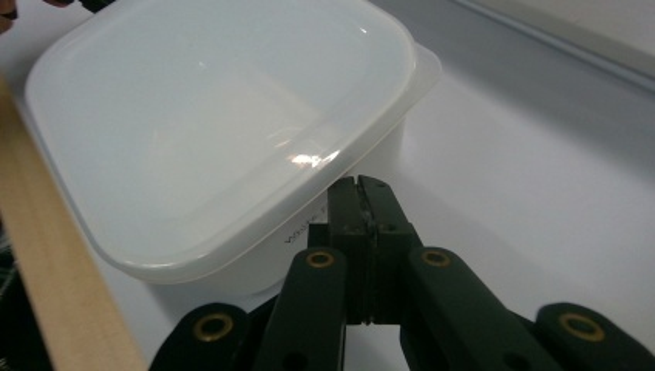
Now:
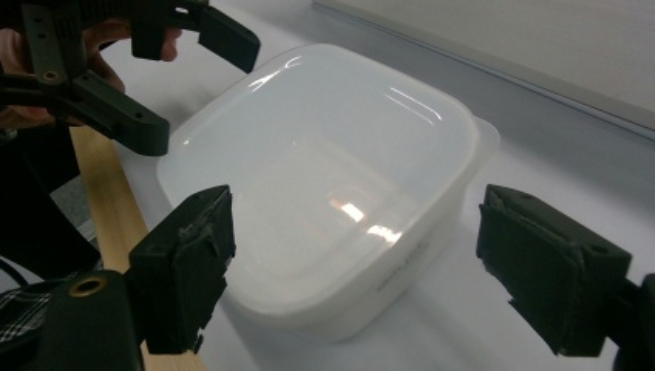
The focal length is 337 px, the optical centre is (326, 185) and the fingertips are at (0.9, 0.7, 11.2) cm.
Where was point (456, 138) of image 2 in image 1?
[391, 63]
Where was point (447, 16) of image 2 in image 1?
out of view
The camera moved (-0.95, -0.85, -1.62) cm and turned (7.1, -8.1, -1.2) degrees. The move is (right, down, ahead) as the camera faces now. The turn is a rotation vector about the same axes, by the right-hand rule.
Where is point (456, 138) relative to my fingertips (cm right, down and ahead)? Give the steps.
Match in image 1: (391, 63)
Lens distortion: small
With the camera's turn undone = (391, 63) rotated by (-7.1, 8.1, 1.2) degrees = (441, 107)
Parallax in y = 107 − 138 = -31 px
Pixels from centre = 107 − 185 = -78 px
Depth = (focal length × move down − pixels from centre × move ahead) ÷ parallax = (337 × (-0.85) − (-78) × (-1.62)) ÷ (-31) = (-286.45 − 126.36) ÷ (-31) = -412.81 ÷ (-31) = 13.3 cm
Right of the camera = (x − centre x) × depth ÷ focal length = (456 − 326) × 13.3 ÷ 337 = 5.1 cm
Down from the camera = (y − centre y) × depth ÷ focal length = (138 − 185) × 13.3 ÷ 337 = -1.9 cm
From the fingertips = (right, down, depth) − fingertips = (5.1, -1.9, 13.3) − (0.9, 0.7, 11.2) = (4.2, -2.6, 2.1) cm
Between the fingers? no
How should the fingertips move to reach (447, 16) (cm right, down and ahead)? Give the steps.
Match in image 1: out of view, so can't triangulate
Depth ≈ 24.4 cm
Right of the camera = (x − centre x) × depth ÷ focal length = (447 − 326) × 24.4 ÷ 337 = 8.8 cm
Down from the camera = (y − centre y) × depth ÷ focal length = (16 − 185) × 24.4 ÷ 337 = -12.2 cm
From the fingertips = (right, down, depth) − fingertips = (8.8, -12.2, 24.4) − (0.9, 0.7, 11.2) = (7.9, -12.9, 13.2) cm
Between the fingers? no
